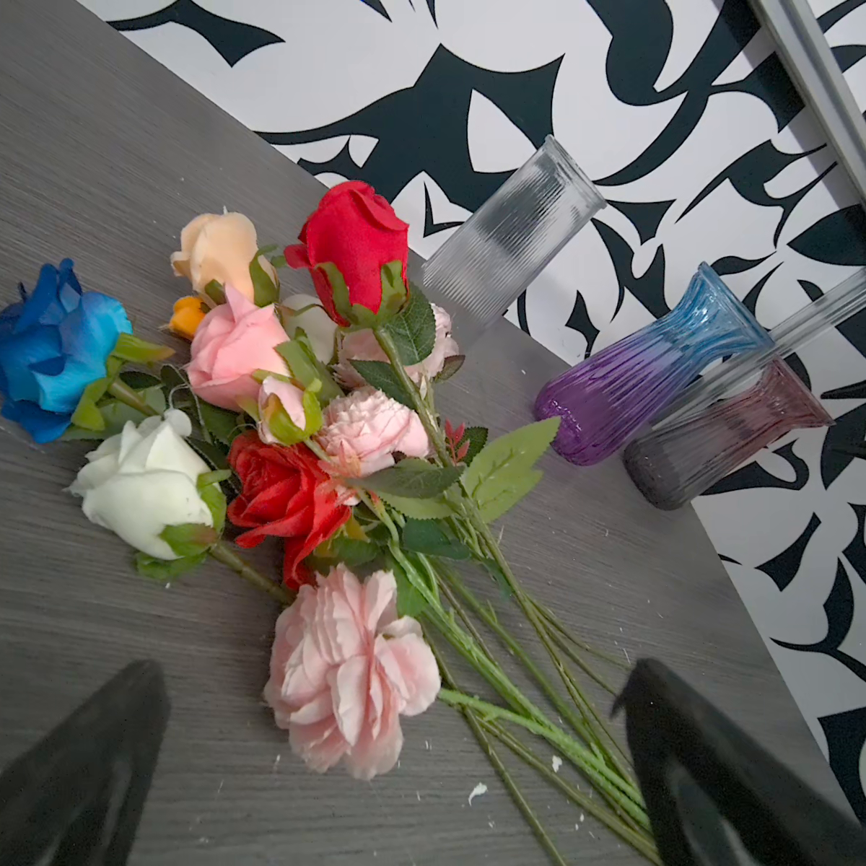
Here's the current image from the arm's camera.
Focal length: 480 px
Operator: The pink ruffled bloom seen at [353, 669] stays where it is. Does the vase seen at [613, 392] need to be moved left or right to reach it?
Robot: left
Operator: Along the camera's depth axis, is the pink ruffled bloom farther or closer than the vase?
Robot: closer
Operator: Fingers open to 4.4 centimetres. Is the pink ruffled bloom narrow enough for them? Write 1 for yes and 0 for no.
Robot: 0
